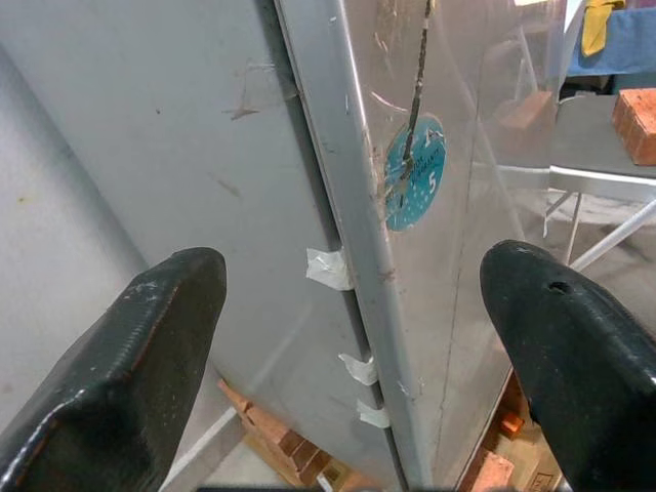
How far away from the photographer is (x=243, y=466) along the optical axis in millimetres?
864

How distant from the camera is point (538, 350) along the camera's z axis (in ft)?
0.255

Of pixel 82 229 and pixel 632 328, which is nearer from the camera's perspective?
pixel 632 328

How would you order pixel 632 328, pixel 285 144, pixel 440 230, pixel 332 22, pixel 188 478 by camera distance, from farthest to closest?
pixel 188 478 → pixel 440 230 → pixel 285 144 → pixel 332 22 → pixel 632 328

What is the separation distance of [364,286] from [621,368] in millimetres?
250

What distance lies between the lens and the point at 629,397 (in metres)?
0.057

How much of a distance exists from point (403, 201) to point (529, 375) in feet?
0.653

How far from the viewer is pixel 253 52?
9.03 inches

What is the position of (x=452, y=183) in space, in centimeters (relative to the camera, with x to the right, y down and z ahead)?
(9.6, -4.8, 32.7)

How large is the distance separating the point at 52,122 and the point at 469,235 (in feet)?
1.758

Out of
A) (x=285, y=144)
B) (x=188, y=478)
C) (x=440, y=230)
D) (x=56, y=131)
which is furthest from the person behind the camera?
(x=188, y=478)

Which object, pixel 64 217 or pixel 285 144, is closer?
pixel 285 144

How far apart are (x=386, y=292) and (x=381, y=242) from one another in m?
0.047

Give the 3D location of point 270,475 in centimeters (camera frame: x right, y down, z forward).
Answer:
(-12.2, 46.8, 84.1)

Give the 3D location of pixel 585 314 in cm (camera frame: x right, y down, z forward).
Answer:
(4.1, 1.1, 6.6)

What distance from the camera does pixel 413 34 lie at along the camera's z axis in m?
0.235

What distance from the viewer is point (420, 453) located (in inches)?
17.87

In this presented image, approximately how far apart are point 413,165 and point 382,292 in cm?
9.3

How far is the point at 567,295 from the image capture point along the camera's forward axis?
2.80 inches

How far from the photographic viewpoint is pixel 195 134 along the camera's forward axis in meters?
0.320

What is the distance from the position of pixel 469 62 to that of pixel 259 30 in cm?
16.1

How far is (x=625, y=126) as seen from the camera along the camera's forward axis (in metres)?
0.811

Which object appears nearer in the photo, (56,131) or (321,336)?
(321,336)
